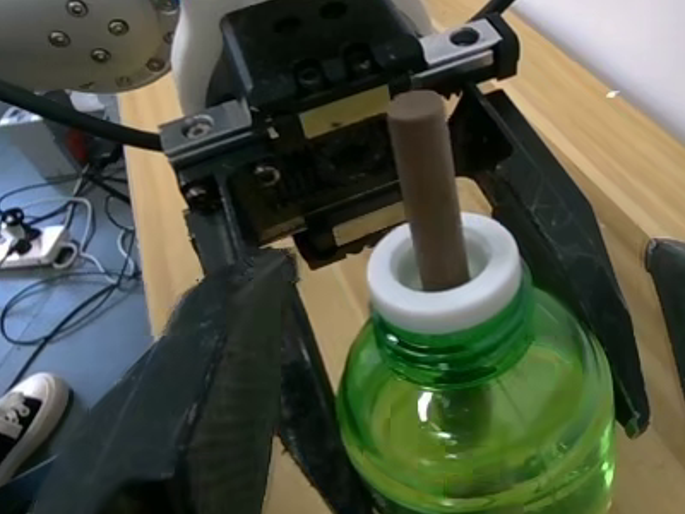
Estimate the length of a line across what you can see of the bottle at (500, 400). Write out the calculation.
Physical size: about 4.2 cm
Edges: (338, 400), (612, 400)
Size in pixels = 612 - 338 = 274 px
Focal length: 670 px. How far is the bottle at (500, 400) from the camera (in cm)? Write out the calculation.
Distance from the camera = focal length * physical size / size in pixels = 670 * 4.2 / 274 = 10.3 cm
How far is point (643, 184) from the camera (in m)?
0.34
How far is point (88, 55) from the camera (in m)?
0.21
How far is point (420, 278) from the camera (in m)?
0.09
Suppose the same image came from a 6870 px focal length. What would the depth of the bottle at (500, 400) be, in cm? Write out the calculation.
Distance from the camera = focal length * physical size / size in pixels = 6870 * 4.2 / 274 = 105.3 cm
